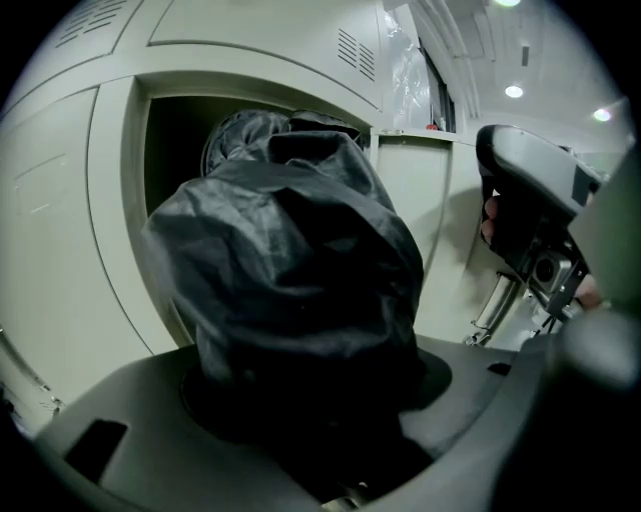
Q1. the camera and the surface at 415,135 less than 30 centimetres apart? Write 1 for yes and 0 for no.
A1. 1

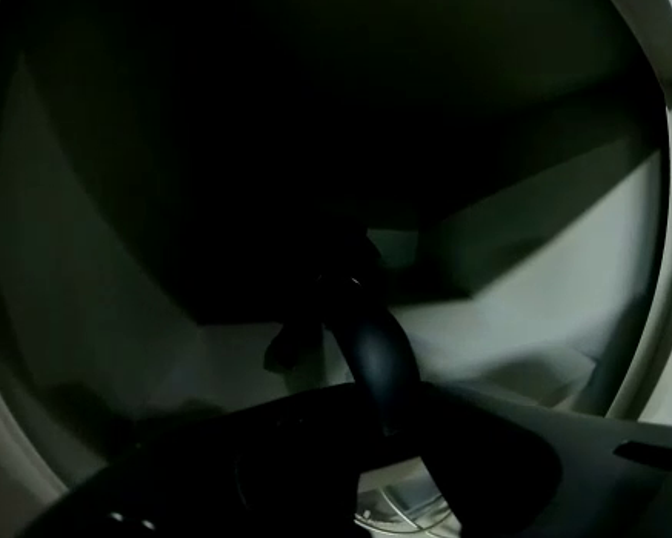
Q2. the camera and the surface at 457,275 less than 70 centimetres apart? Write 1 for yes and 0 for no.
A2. 1

